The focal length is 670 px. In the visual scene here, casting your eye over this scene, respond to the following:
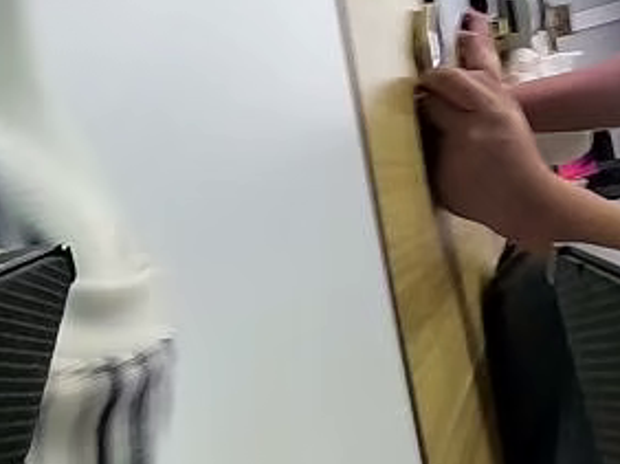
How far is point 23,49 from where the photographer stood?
0.130 meters

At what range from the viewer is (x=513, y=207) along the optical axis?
1.777 feet

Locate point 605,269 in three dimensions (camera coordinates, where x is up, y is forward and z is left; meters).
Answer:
(-0.005, 0.085, -0.038)

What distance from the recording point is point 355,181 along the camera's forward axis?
345 millimetres

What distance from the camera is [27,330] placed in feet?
0.305

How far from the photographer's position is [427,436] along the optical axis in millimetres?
402

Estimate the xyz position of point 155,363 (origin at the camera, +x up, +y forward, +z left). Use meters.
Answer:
(-0.032, 0.161, 0.037)

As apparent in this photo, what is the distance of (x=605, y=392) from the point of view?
89mm

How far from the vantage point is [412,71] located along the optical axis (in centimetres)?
54.3

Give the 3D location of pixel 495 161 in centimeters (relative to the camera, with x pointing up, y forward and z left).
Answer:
(5.7, 53.5, -15.0)

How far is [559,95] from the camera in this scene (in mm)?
827

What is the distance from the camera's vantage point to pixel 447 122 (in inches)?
21.26
